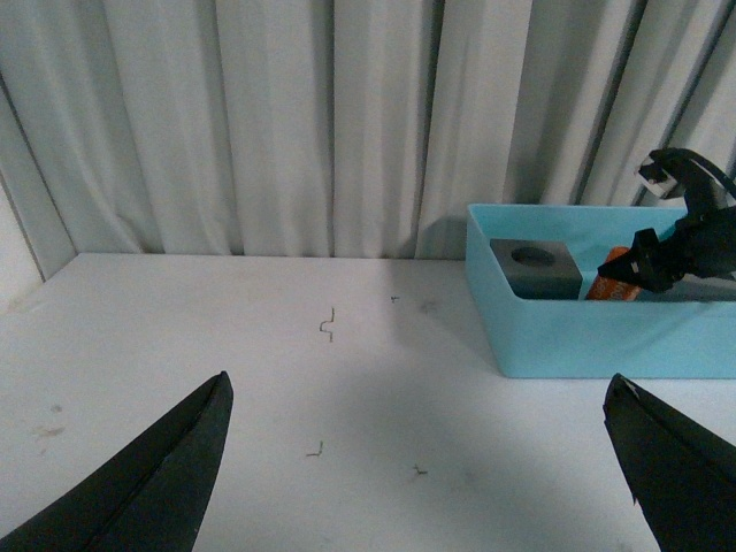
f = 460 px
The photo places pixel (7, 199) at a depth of 570 millimeters.
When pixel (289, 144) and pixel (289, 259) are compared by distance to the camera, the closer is pixel (289, 144).
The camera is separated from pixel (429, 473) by 380 millimeters.
